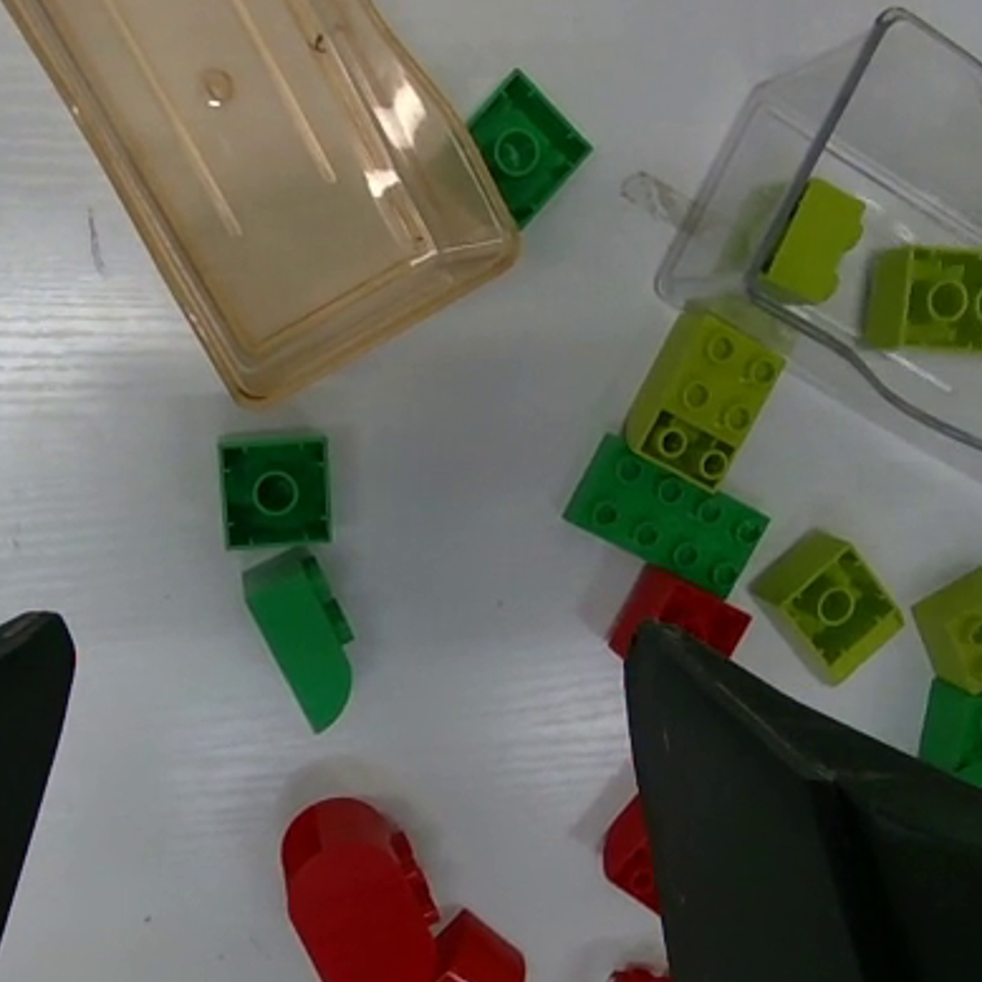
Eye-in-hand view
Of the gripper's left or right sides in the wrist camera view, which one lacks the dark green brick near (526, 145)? left
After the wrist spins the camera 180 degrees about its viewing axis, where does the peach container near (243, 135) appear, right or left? right
